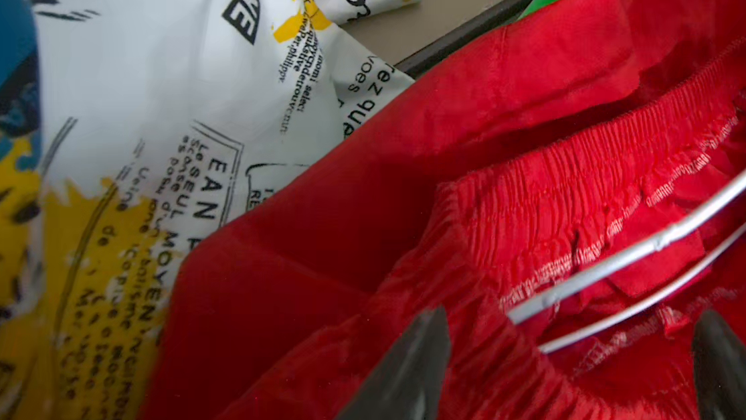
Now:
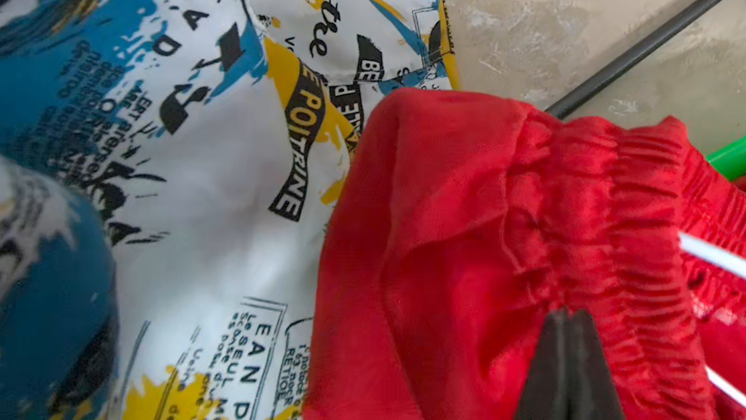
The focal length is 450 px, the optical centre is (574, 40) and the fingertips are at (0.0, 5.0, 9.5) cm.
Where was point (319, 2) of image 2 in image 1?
out of view
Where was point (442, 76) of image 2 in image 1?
out of view
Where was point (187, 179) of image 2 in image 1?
out of view
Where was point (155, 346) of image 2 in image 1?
[84, 149]
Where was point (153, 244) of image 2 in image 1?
[76, 23]
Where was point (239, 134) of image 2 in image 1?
out of view
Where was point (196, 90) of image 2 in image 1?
out of view
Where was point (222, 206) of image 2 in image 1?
out of view
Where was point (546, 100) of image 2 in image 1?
out of view
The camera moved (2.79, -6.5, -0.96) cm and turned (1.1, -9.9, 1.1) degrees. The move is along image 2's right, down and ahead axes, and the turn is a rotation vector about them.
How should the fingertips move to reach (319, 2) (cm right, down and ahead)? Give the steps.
Same point in image 1: out of view, so can't triangulate
Estimated depth ~ 27.5 cm
Right of the camera = (x - centre x) * depth / focal length = (319 - 574) * 27.5 / 450 = -15.6 cm
Down from the camera = (y - centre y) * depth / focal length = (2 - 40) * 27.5 / 450 = -2.3 cm
From the fingertips = (right, down, depth) - fingertips = (-15.6, -2.3, 27.5) - (0.0, 5.0, 9.5) = (-15.6, -7.3, 18.0) cm
If I closed now, would that point be between the fingertips? no
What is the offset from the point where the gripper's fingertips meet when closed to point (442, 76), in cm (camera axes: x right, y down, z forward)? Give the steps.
Same point in image 1: out of view, so can't triangulate
Estimated depth ~ 31.2 cm
Right of the camera ~ -9.1 cm
Down from the camera ~ 2.3 cm
From the fingertips = (right, down, depth) - fingertips = (-9.1, 2.3, 31.2) - (0.0, 5.0, 9.5) = (-9.1, -2.7, 21.7) cm
If I closed now, would that point be between the fingertips? no
